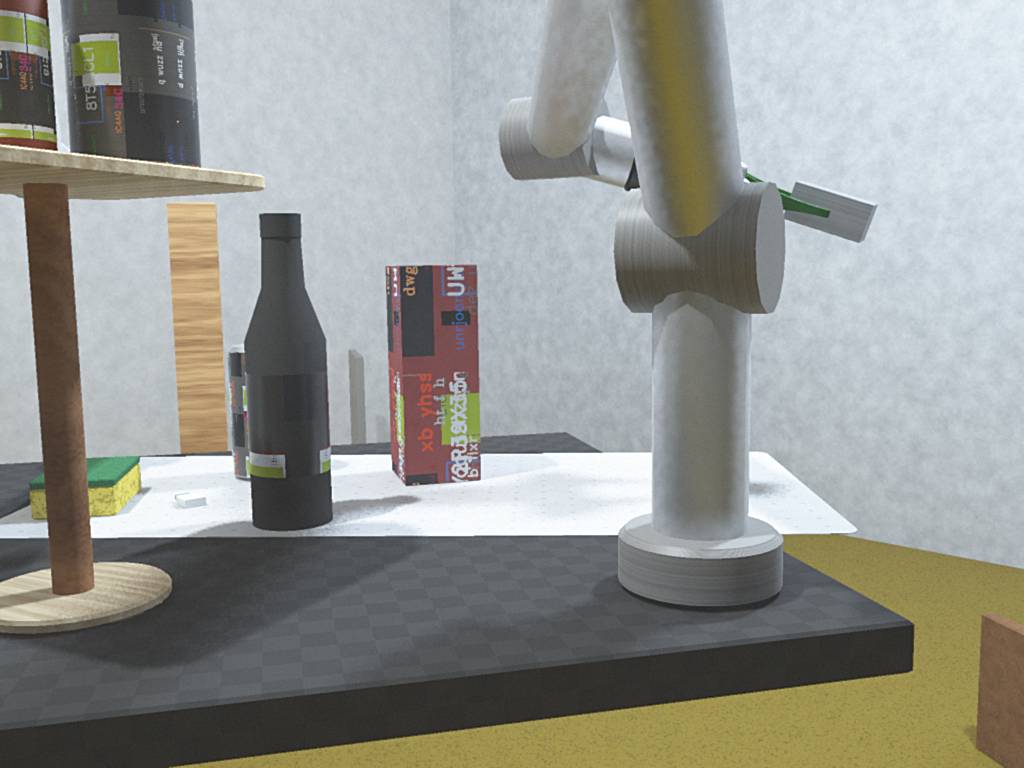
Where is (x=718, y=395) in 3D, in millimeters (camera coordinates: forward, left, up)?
(540, -115, -6)

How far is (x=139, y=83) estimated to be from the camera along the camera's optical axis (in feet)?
1.803

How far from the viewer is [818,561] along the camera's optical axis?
3472mm

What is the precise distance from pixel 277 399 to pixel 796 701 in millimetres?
2023

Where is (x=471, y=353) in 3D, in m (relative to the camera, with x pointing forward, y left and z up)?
(0.856, 0.036, 0.027)

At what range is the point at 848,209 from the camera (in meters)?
0.861

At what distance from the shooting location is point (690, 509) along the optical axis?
0.549m

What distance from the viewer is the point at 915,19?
343.1cm

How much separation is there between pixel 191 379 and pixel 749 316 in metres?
1.823

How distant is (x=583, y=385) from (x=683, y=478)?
4120 mm

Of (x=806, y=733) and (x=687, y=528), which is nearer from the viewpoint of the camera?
(x=687, y=528)

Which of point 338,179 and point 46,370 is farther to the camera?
point 338,179

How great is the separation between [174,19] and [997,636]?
205.6cm

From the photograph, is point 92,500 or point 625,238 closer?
point 625,238

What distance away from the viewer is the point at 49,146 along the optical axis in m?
0.531

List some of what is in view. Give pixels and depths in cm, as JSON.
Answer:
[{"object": "block", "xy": [842, 213], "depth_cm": 86.4}, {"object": "bottle", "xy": [287, 390], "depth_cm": 70.0}]

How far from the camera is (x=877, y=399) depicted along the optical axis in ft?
12.003

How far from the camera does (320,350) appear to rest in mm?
715
